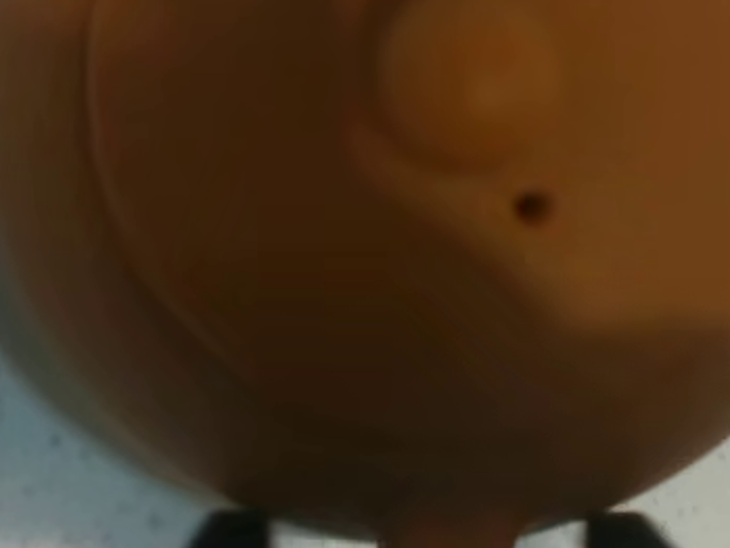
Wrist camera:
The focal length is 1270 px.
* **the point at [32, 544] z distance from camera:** 163 mm.
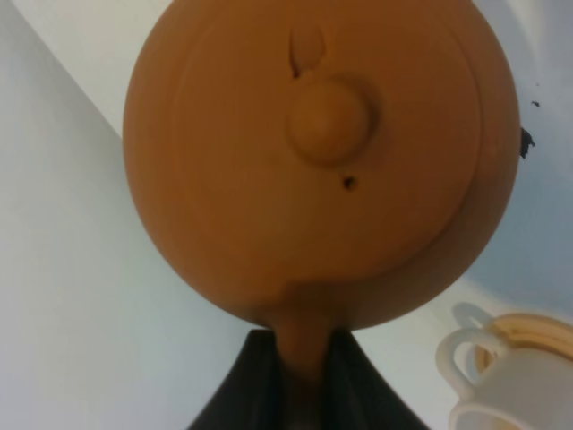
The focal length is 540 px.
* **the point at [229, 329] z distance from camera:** 483 mm.
